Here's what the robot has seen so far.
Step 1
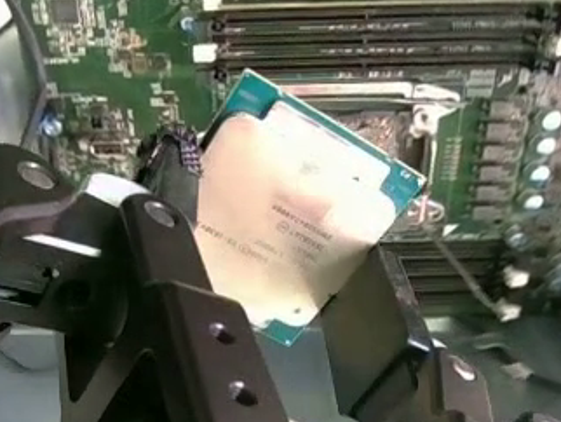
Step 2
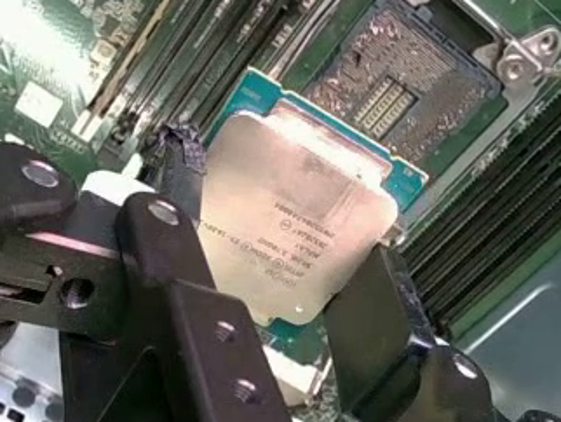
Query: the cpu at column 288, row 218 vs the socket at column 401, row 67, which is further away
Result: socket
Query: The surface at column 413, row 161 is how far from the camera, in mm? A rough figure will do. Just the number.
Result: 247
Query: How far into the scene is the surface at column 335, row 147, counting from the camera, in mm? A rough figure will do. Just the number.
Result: 152
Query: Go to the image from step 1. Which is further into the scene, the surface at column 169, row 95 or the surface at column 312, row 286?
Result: surface at column 169, row 95
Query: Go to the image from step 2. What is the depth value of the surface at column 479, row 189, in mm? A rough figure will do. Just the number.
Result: 254
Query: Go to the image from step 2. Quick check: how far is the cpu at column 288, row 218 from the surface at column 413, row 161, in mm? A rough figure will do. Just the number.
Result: 107
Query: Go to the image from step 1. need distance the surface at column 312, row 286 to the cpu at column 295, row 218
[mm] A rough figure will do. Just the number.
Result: 19
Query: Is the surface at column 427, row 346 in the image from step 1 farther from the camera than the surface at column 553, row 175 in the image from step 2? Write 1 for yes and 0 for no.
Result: 0
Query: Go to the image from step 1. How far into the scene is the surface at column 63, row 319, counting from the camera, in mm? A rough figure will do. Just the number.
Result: 108
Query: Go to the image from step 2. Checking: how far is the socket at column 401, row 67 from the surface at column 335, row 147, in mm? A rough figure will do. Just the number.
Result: 90
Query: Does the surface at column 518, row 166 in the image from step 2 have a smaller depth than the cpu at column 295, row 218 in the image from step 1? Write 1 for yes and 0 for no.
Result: 0
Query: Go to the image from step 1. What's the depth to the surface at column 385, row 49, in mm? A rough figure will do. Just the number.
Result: 310
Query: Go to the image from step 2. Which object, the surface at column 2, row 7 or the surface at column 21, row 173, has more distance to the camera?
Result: surface at column 2, row 7
